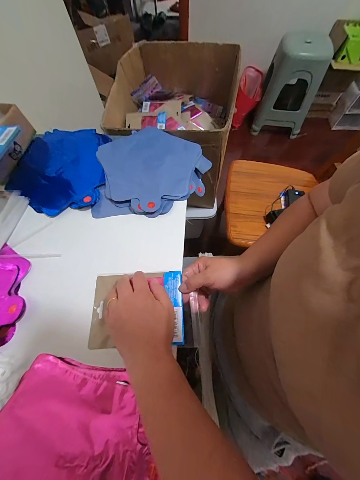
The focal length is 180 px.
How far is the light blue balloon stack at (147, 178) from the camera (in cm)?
42.8
